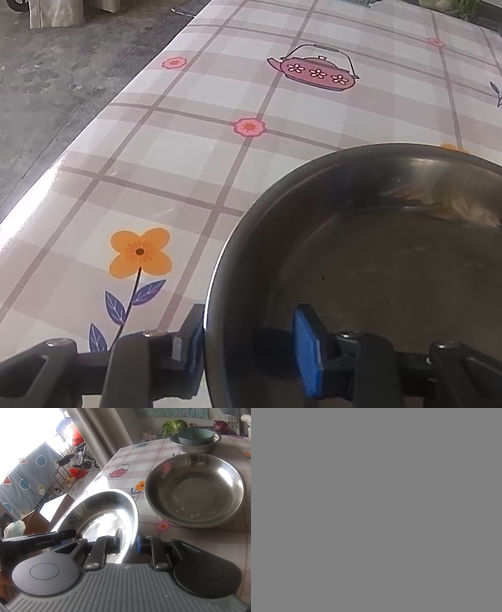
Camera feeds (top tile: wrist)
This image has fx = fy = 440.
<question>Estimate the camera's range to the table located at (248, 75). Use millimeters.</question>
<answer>around 338 mm</answer>
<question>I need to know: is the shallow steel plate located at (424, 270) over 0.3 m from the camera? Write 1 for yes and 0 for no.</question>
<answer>0</answer>
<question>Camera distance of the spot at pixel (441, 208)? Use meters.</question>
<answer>around 0.20 m</answer>
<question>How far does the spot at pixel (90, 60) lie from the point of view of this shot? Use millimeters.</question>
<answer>around 1250 mm</answer>
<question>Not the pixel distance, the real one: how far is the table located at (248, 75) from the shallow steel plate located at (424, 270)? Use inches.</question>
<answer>around 9 in</answer>
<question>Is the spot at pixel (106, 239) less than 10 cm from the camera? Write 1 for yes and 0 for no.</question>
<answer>0</answer>
